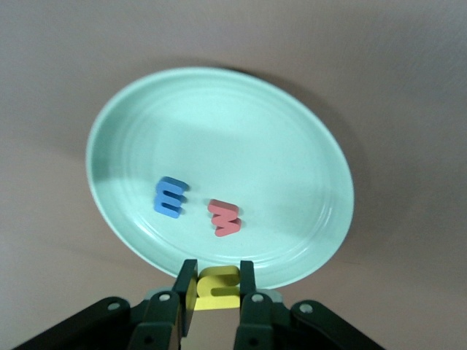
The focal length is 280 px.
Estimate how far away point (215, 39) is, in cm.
17.6
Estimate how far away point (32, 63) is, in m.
0.21
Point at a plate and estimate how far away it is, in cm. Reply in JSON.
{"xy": [217, 130], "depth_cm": 20.5}
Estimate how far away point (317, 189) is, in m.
0.21
